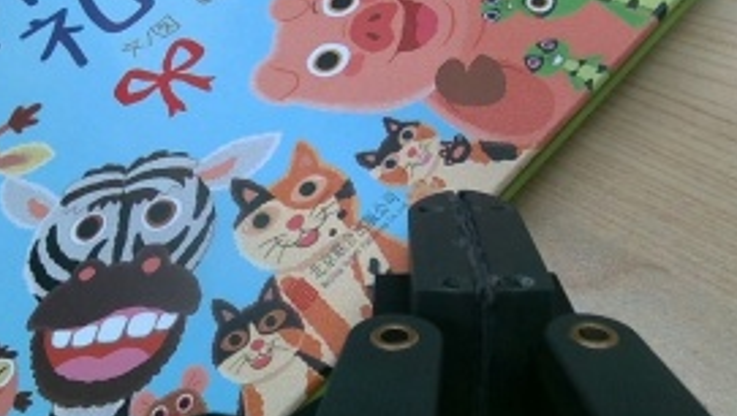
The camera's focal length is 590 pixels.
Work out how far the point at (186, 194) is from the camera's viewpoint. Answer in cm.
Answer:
about 12.5 centimeters
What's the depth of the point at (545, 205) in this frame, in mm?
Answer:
about 128 millimeters
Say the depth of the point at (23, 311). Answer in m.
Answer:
about 0.119 meters
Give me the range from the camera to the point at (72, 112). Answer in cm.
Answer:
about 14.4 centimeters
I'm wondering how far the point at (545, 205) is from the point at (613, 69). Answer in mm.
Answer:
about 32 millimeters
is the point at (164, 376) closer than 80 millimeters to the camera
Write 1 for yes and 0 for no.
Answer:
0
